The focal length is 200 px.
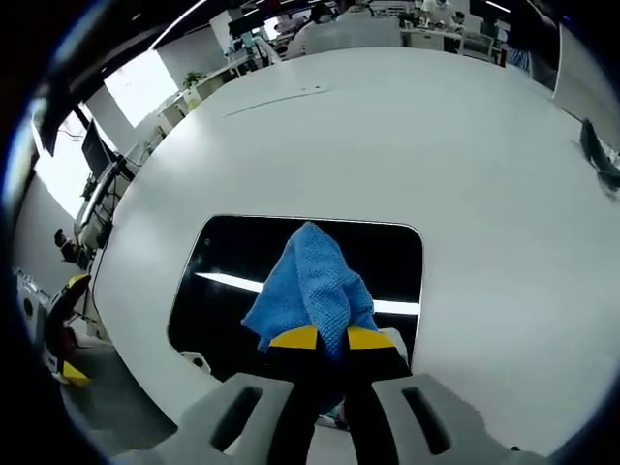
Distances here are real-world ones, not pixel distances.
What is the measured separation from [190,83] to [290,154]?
4821 millimetres

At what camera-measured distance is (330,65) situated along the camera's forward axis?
0.49m

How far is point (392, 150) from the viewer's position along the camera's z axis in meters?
0.21

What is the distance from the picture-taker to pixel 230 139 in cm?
33.8

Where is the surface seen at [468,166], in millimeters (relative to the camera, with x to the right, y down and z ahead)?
(167, -79, 177)

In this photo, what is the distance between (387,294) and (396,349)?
0.06 meters

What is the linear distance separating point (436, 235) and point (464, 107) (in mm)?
293

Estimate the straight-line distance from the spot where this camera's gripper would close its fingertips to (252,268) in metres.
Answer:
0.09

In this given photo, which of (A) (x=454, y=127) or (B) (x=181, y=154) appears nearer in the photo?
(A) (x=454, y=127)

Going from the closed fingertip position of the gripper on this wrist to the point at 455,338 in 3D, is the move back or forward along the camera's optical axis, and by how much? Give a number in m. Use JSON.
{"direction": "back", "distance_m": 0.018}

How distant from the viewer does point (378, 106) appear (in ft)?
0.90

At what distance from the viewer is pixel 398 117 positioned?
0.808 ft

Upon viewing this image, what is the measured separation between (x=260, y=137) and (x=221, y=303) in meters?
0.27

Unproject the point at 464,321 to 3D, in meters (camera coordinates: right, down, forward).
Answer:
(0.106, 0.063, 0.113)

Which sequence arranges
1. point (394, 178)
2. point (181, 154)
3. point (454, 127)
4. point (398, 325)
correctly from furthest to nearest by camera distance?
point (181, 154)
point (454, 127)
point (394, 178)
point (398, 325)

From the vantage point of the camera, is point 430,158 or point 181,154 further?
point 181,154

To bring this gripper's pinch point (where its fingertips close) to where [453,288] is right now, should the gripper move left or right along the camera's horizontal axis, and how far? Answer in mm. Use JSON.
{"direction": "right", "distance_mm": 89}

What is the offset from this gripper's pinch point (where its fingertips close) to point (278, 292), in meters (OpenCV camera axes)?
(-0.039, -0.018, 0.002)

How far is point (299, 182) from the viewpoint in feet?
0.71

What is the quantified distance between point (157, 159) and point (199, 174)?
0.41m

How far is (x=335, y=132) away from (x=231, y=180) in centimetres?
16.0

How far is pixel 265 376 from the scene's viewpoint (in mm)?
61

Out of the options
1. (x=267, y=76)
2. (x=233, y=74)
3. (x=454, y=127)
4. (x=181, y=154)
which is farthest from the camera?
(x=233, y=74)

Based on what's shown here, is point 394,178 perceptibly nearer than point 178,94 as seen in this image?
Yes

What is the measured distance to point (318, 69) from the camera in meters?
0.48

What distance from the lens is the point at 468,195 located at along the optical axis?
0.526 feet

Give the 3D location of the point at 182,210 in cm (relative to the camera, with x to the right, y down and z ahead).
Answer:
(-21.3, -3.9, 26.1)
